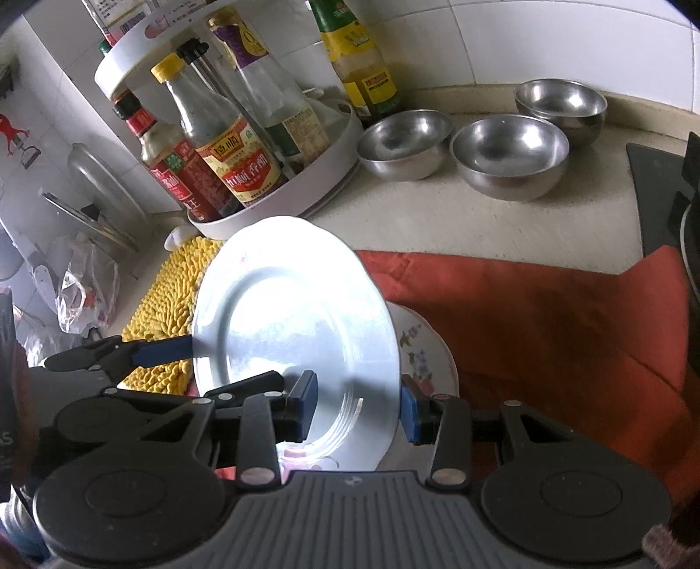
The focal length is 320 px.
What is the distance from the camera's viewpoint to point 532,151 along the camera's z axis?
26.3 cm

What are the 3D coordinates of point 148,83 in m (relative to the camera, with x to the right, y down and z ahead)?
(-0.323, -0.342, 0.353)

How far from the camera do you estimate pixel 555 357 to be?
0.611ft

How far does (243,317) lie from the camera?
7.21 inches

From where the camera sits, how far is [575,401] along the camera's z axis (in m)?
0.17

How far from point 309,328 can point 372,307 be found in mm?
40

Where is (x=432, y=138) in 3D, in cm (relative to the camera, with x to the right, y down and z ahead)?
(9.1, -18.2, 32.9)

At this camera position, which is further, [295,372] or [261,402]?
[295,372]

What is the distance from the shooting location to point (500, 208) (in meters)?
0.28

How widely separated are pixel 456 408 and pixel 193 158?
395 mm

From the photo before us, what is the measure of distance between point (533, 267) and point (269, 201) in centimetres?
28.4

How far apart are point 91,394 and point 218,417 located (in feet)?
0.36

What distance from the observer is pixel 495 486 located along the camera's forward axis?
50mm

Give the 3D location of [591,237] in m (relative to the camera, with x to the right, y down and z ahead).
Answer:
(0.207, -0.053, 0.222)

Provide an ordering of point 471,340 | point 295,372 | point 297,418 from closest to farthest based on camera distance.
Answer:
point 297,418 < point 295,372 < point 471,340

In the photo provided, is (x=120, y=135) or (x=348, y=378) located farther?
(x=120, y=135)

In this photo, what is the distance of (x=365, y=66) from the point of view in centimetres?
34.7

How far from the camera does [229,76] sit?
349 mm

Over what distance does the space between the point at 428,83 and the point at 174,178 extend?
14.88 inches

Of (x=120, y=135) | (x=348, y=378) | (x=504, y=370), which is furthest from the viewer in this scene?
(x=120, y=135)

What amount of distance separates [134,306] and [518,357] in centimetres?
60.4

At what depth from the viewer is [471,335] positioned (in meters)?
0.22

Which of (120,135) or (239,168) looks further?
(120,135)
